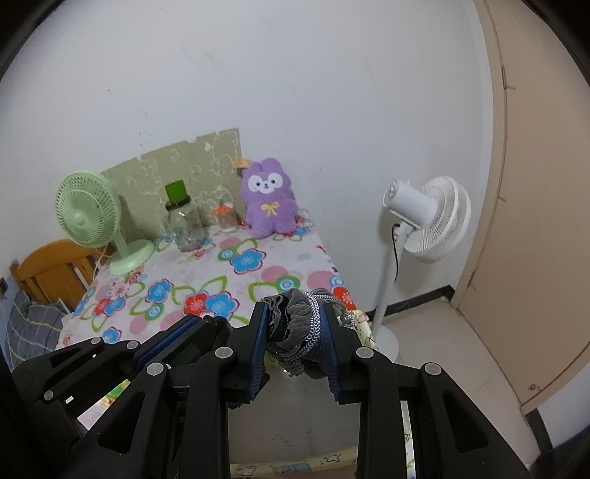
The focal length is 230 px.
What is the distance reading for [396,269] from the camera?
718 millimetres

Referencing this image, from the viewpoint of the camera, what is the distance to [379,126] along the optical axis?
1.974 ft

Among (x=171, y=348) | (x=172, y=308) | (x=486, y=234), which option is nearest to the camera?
(x=171, y=348)

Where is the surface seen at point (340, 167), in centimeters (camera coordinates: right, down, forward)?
(14.6, -26.5, 66.2)

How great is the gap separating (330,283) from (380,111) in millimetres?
562

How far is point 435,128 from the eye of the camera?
61.2 centimetres

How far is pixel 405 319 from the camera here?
3.707ft

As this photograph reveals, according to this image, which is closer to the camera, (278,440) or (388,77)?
(278,440)

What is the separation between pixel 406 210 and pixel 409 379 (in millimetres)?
617

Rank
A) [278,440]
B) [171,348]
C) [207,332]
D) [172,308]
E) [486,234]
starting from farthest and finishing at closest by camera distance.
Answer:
[486,234]
[172,308]
[278,440]
[207,332]
[171,348]

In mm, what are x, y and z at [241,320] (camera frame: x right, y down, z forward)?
(-87, 113, 364)

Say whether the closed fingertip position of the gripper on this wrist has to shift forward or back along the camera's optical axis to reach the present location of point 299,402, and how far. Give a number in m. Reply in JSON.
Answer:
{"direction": "forward", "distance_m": 0.102}

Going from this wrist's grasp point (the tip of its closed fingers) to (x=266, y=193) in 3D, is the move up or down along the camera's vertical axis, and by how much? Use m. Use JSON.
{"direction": "up", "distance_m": 0.186}

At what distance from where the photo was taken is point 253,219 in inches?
22.27

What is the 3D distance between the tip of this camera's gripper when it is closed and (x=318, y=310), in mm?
18

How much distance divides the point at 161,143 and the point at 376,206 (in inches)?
28.97

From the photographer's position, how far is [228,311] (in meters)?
0.384

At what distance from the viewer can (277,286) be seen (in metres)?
0.427

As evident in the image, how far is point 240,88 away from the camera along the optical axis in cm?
48.8

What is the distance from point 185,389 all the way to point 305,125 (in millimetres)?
664

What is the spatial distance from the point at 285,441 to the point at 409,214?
621 mm

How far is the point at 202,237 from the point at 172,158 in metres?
0.258

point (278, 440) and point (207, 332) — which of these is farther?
point (278, 440)

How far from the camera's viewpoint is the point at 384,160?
0.668m

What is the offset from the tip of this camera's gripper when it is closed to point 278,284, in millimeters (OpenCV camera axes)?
(-30, 24, 300)

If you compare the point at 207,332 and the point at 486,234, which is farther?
the point at 486,234

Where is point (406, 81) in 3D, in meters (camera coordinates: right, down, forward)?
(0.370, -0.558, 0.516)
